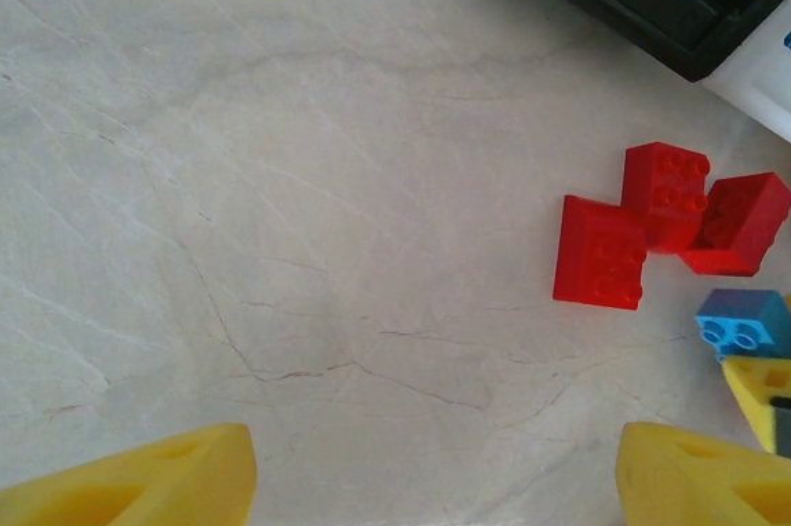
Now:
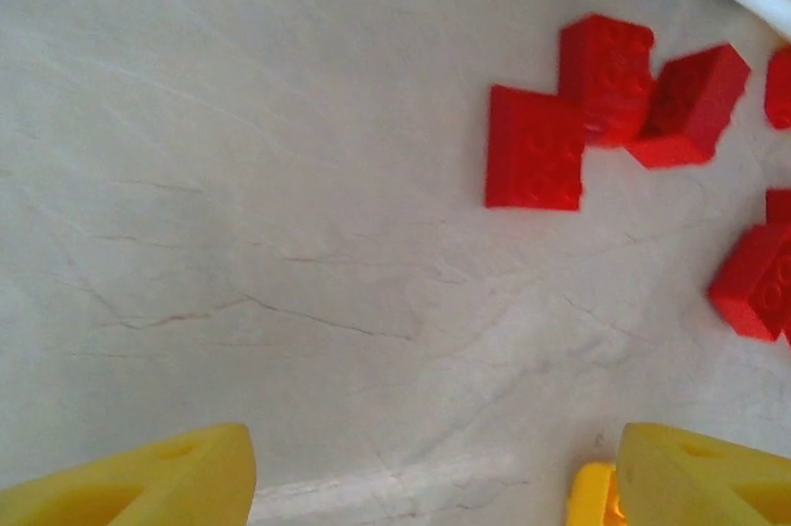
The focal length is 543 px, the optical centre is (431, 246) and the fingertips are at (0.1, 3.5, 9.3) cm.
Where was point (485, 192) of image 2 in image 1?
[554, 286]
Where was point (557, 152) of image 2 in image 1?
[620, 257]
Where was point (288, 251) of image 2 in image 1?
[389, 325]
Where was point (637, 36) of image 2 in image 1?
[694, 162]
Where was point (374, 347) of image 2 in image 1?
[450, 414]
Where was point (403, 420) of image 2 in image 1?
[468, 482]
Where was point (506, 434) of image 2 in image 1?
[556, 504]
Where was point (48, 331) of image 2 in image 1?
[198, 376]
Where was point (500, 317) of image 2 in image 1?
[559, 397]
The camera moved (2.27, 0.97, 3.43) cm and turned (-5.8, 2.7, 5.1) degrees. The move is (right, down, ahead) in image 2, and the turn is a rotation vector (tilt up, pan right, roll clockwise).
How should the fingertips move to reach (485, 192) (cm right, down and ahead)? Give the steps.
Same point in image 1: (554, 286)
Lens distortion: small
Corrected for the turn = (554, 286) rotated by (5.8, -2.7, -5.1) degrees = (528, 221)
Shift in x = 528 - 485 = 43 px
Pixels from centre = 528 - 431 = 97 px
Depth = (focal length × move right - pixels from centre × move ahead) / shift = (543 × 2.27 - 97 × 3.43) / 43 = (1232.61 - 332.71) / 43 = 899.9 / 43 = 20.9 cm
Right of the camera = (x - centre x) × depth / focal length = (485 - 431) × 20.9 / 543 = 2.1 cm
Down from the camera = (y - centre y) × depth / focal length = (192 - 246) × 20.9 / 543 = -2.1 cm
From the fingertips = (right, down, depth) - fingertips = (2.1, -2.1, 20.9) - (0.1, 3.5, 9.3) = (2.0, -5.6, 11.6) cm
Would the fingertips close on that exact spot? no
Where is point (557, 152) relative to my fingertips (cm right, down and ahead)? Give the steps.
Same point in image 1: (620, 257)
Lens distortion: small
Corrected for the turn = (620, 257) rotated by (5.8, -2.7, -5.1) degrees = (590, 187)
Shift in y = 187 - 152 = 35 px
Pixels from centre = 187 - 246 = -59 px
Depth = (focal length × move down - pixels from centre × move ahead) / shift = (543 × 0.97 - (-59) × 3.43) / 35 = (526.71 - (-202.37)) / 35 = 729.08 / 35 = 20.8 cm
Right of the camera = (x - centre x) × depth / focal length = (557 - 431) × 20.8 / 543 = 4.8 cm
Down from the camera = (y - centre y) × depth / focal length = (152 - 246) × 20.8 / 543 = -3.6 cm
From the fingertips = (right, down, depth) - fingertips = (4.8, -3.6, 20.8) - (0.1, 3.5, 9.3) = (4.7, -7.1, 11.5) cm
Would the fingertips close on that exact spot? no
